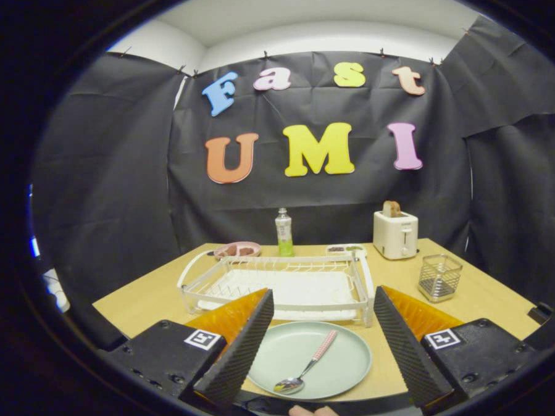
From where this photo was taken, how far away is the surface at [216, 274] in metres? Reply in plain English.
Around 0.603 m.
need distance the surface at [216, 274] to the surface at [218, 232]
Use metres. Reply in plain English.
I'd say 0.503 m.
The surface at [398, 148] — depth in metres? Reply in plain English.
Around 0.844 m.
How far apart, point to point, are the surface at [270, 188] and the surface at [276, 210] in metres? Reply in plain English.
About 0.132 m, straight-line.
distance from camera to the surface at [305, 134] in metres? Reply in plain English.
Maybe 0.956 m.
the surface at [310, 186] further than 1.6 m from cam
No.
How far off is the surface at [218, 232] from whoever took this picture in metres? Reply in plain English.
1.082 m.
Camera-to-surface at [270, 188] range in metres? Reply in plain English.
Roughly 1.012 m.
